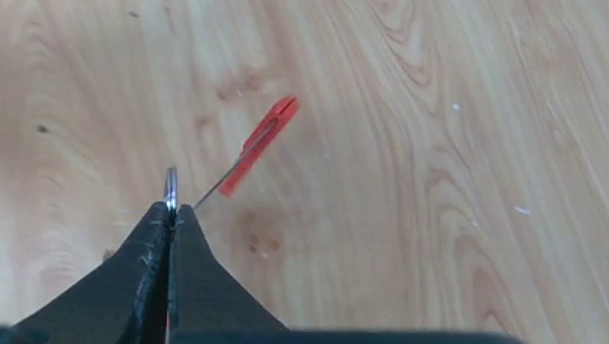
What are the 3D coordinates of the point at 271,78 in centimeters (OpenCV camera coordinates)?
(-2.0, -5.3, 36.8)

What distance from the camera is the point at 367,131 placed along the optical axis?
364 mm

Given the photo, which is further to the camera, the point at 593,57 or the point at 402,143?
the point at 593,57

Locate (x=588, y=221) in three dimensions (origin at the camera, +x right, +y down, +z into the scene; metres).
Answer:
(0.143, 0.025, 0.360)

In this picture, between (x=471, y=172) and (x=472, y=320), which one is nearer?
(x=472, y=320)

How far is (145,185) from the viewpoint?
0.342 meters

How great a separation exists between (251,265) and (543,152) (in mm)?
168

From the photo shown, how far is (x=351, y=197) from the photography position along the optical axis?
35.1 centimetres

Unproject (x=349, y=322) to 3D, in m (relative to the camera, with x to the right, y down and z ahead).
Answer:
(0.020, 0.074, 0.331)

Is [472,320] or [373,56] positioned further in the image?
[373,56]

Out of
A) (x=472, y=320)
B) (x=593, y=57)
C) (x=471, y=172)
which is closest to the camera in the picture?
(x=472, y=320)

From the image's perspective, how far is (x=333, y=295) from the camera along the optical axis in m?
0.334

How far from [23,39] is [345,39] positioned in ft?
0.624

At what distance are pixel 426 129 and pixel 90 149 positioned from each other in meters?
0.184

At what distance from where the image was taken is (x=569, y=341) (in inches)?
13.38

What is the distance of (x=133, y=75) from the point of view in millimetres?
361

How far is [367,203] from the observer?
1.153 ft

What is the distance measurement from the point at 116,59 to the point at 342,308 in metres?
0.186

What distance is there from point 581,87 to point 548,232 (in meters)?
0.087

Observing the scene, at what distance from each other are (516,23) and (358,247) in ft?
0.540

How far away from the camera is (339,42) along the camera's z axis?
0.379m

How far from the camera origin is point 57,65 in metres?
0.358

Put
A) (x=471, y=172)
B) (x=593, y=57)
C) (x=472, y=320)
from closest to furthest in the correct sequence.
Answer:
(x=472, y=320) < (x=471, y=172) < (x=593, y=57)
